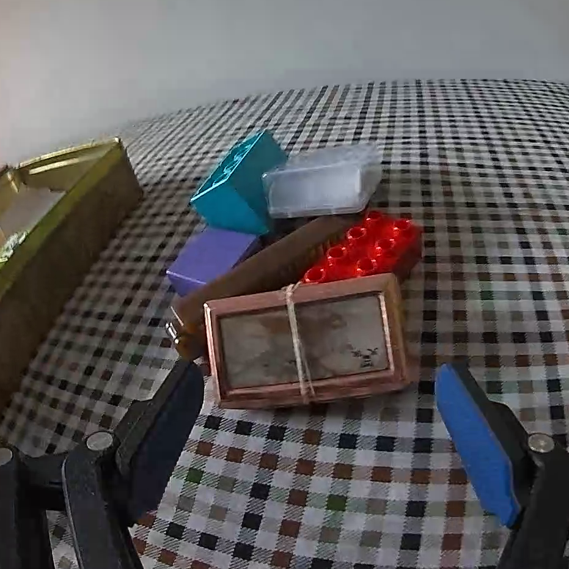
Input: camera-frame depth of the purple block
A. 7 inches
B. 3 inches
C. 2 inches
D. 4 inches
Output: A
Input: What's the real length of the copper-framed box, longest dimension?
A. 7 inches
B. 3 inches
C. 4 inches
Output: B
